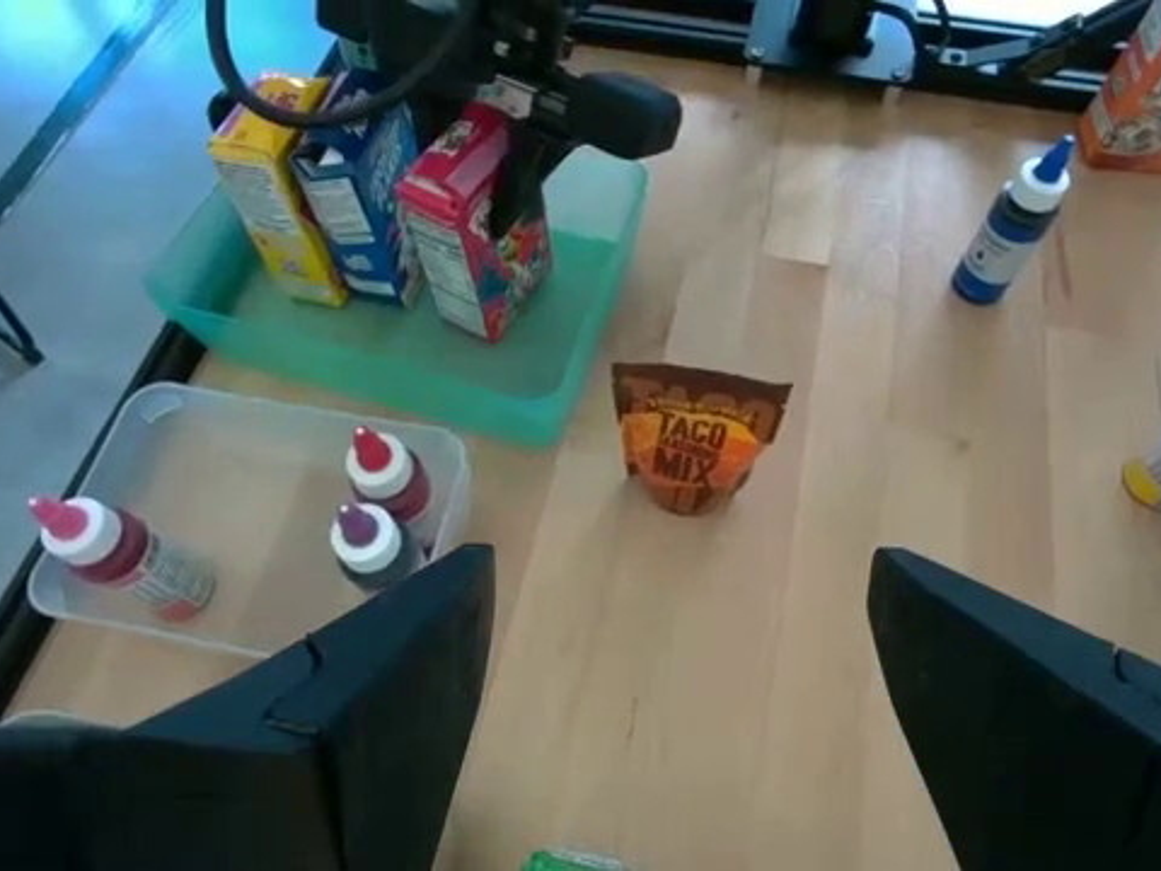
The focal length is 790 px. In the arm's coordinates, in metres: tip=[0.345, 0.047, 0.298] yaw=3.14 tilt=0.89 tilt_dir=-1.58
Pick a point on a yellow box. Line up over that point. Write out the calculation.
Yellow box: at (274, 180)
Where the gripper would land: (630, 812)
Offset right in the image ≈ -0.187 m
Offset up in the image ≈ 0.295 m
Image right, in the arm's axes = (cos(yaw), sin(yaw)) = (cos(3.14), sin(3.14)) = (-1.000, 0.002)
Image up, in the arm's axes = (-sin(yaw), cos(yaw)) = (-0.002, -1.000)
Move = offset right * image right + offset up * image up = -0.187 * (-1.000, 0.002) + 0.295 * (-0.002, -1.000) = (0.186, -0.295) m
Target = tip + move = (0.345, 0.047) + (0.186, -0.295) = (0.531, -0.248) m
Length of the move = sqrt(0.186^2 + (-0.295)^2) = 0.349 m
Lined up to begin with (within 0.02 m)? 0.349 >= 0.02, so no
